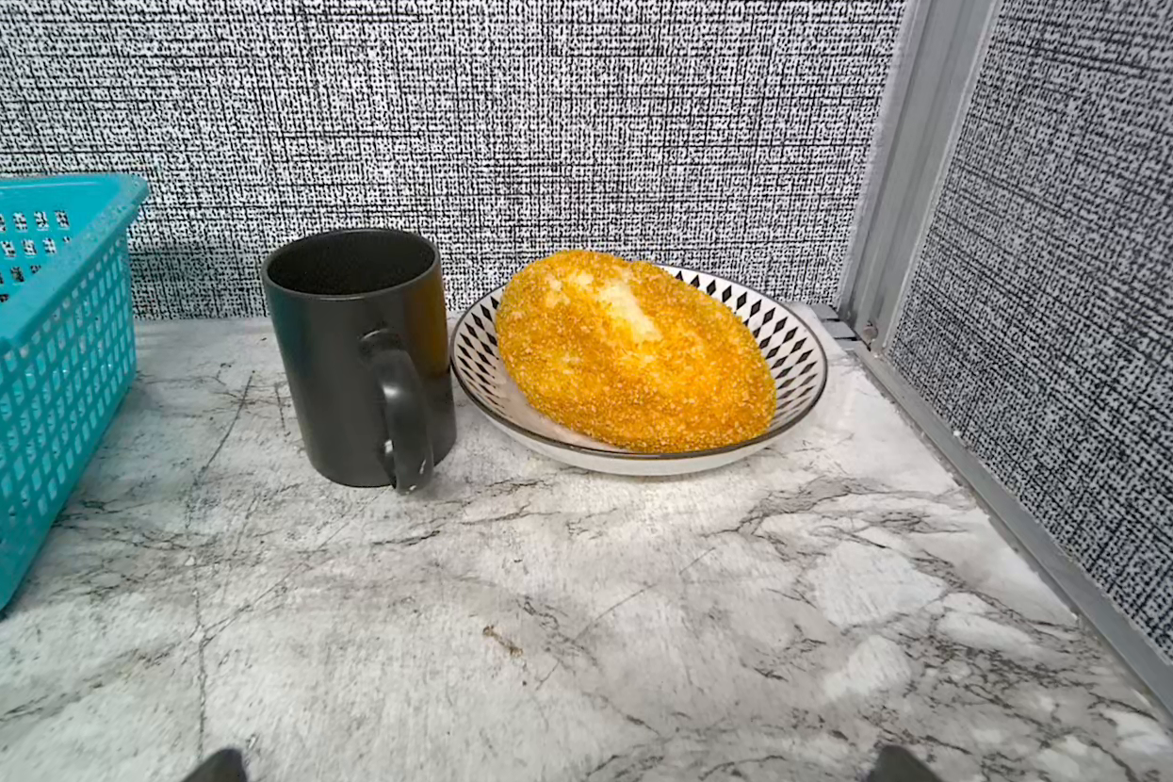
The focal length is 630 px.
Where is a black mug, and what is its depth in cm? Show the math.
Position in the image: (355, 351)
Edges: (346, 230), (374, 487)
Apparent size = √((374 - 346)² + (487 - 230)²) = 259 px
Physical size ≈ 12.5 cm
Distance from the camera = focal length · physical size / apparent size = 630 · 12.5 / 259 = 30.4 cm
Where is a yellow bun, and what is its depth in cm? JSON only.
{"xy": [633, 351], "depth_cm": 30.5}
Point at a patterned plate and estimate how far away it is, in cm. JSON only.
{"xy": [795, 351], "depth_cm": 36.6}
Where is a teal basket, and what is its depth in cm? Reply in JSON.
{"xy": [1, 428], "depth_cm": 24.3}
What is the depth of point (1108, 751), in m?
0.21
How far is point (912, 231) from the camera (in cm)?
44.6
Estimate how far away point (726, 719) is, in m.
0.22
